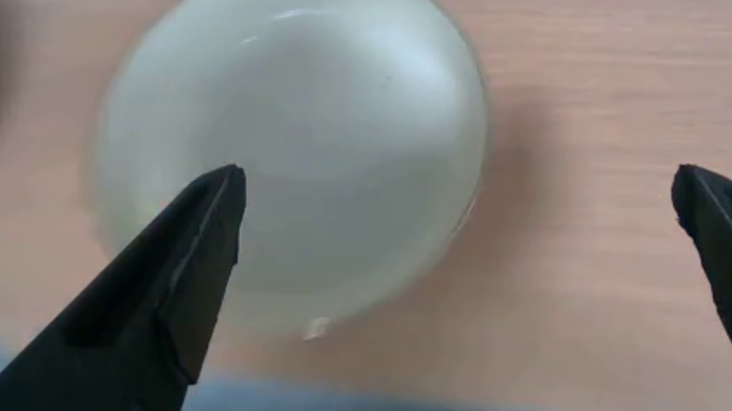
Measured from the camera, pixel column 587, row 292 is 19.3 centimetres away.
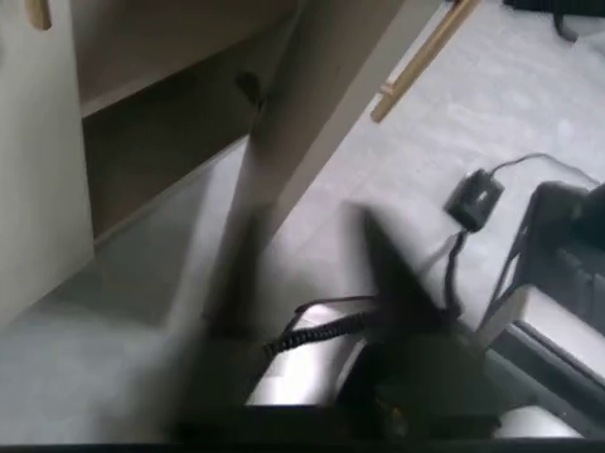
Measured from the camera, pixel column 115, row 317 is 65.1 centimetres away.
